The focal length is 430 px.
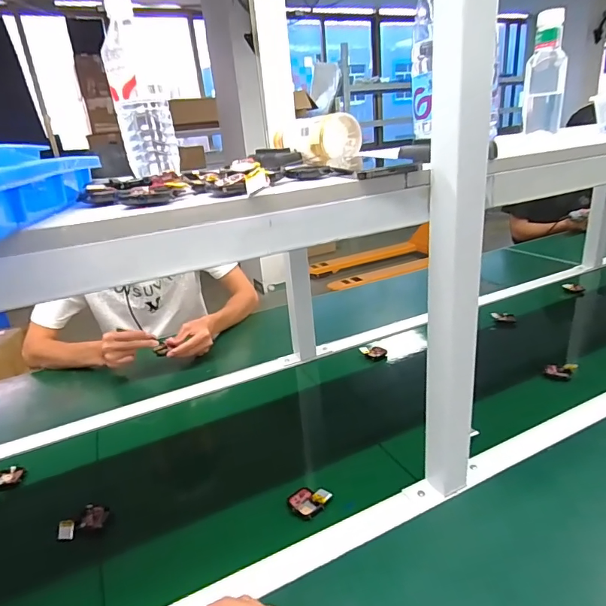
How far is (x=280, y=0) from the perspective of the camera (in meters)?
0.692

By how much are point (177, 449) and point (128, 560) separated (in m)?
0.699

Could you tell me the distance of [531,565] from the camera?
18.03 inches

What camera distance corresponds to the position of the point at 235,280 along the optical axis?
1181 millimetres

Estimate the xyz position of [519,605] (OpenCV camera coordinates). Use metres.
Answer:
(0.213, 0.299, 0.424)

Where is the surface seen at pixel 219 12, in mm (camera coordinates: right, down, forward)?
(-473, -1651, 2455)

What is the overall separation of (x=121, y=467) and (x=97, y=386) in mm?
328

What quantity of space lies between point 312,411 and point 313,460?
0.416 ft

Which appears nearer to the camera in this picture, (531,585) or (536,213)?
(531,585)

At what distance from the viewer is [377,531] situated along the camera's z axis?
52.8 cm

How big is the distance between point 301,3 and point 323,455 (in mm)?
2278

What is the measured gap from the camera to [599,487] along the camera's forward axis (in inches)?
21.26

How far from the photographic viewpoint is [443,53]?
1.293 ft

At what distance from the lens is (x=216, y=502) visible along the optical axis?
1209mm

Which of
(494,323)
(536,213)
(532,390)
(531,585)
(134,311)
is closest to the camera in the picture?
(531,585)

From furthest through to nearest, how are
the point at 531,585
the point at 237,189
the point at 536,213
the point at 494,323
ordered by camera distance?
the point at 536,213, the point at 494,323, the point at 531,585, the point at 237,189

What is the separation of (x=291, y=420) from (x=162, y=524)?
0.441m

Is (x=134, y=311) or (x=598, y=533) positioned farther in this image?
(x=134, y=311)

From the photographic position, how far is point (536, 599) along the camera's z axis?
42.7 cm

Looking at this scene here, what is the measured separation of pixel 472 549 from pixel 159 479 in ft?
3.009

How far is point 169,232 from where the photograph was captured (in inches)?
14.07

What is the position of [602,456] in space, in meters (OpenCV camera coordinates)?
(0.420, 0.215, 0.603)

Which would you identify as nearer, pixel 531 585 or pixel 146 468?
pixel 531 585
